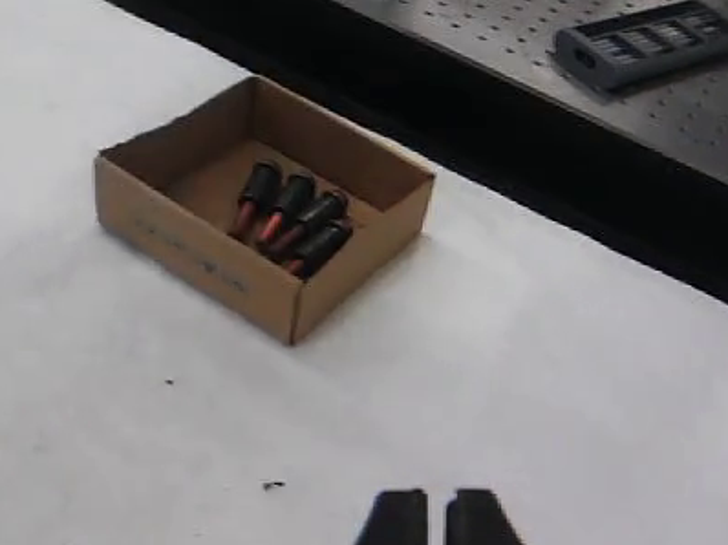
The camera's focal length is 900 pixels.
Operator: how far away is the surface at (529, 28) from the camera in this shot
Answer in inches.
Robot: 28.3
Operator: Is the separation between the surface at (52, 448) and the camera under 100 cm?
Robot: yes
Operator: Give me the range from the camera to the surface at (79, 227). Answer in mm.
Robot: 549
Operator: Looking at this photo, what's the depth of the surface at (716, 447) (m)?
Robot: 0.514
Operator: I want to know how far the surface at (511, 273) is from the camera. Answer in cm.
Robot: 58.7
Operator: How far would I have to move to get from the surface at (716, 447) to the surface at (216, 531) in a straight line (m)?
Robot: 0.290
